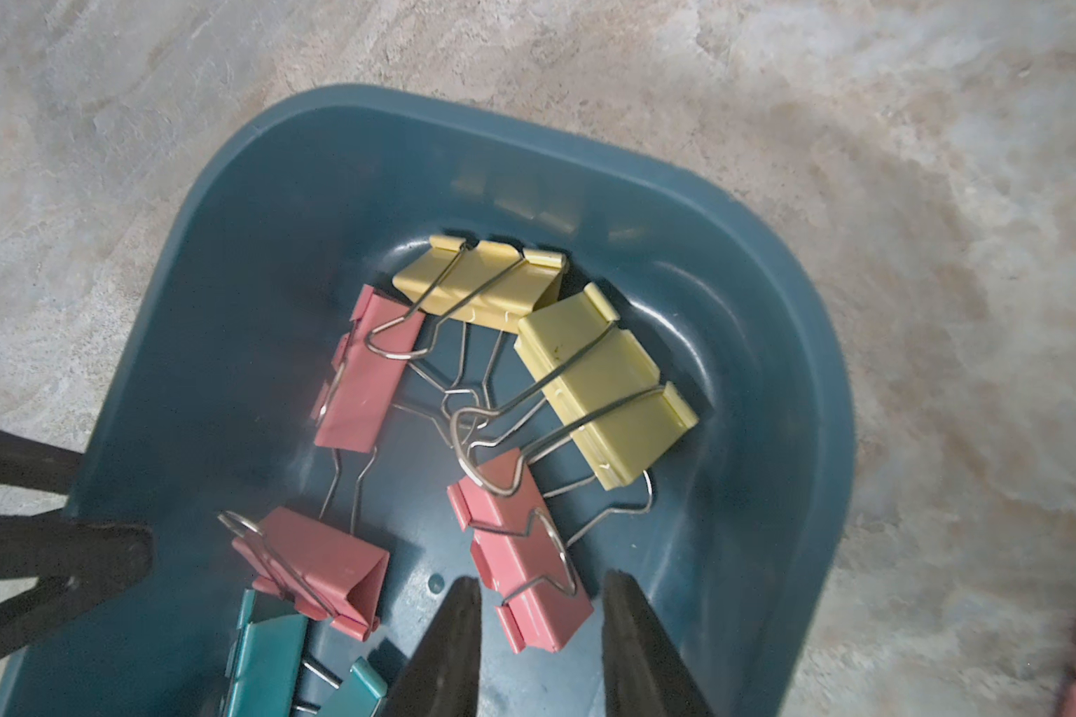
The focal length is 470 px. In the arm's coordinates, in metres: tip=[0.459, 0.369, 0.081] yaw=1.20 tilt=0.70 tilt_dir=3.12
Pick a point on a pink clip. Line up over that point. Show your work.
Pink clip: pixel (522, 573)
Spot straight below the gripper: (591, 537)
Offset right in the picture ~ -0.015 m
Offset up in the picture ~ -0.007 m
Picture right, in the arm's axes = (cos(yaw), sin(yaw)) = (cos(1.20), sin(1.20)) = (0.362, 0.932)
Picture up, in the arm's axes = (-sin(yaw), cos(yaw)) = (-0.932, 0.362)
Move = offset right * picture right + offset up * picture up = -0.015 * (0.362, 0.932) + (-0.007) * (-0.932, 0.362) = (0.001, -0.017) m
Target = tip + move = (0.459, 0.369) + (0.001, -0.017) = (0.460, 0.352) m
Distance to move = sqrt(0.001**2 + (-0.017)**2) = 0.017 m
Already lined up (within 0.02 m)? 0.017 < 0.02, so yes
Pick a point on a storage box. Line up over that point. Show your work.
Storage box: pixel (237, 318)
Spot straight below the gripper: (591, 537)
Offset right in the picture ~ -0.099 m
Offset up in the picture ~ 0.059 m
Picture right, in the arm's axes = (cos(yaw), sin(yaw)) = (cos(1.20), sin(1.20)) = (0.362, 0.932)
Picture up, in the arm's axes = (-sin(yaw), cos(yaw)) = (-0.932, 0.362)
Move = offset right * picture right + offset up * picture up = -0.099 * (0.362, 0.932) + 0.059 * (-0.932, 0.362) = (-0.091, -0.071) m
Target = tip + move = (0.459, 0.369) + (-0.091, -0.071) = (0.368, 0.298) m
Distance to move = sqrt((-0.091)**2 + (-0.071)**2) = 0.115 m
Already lined up (within 0.02 m)? 0.115 >= 0.02, so no
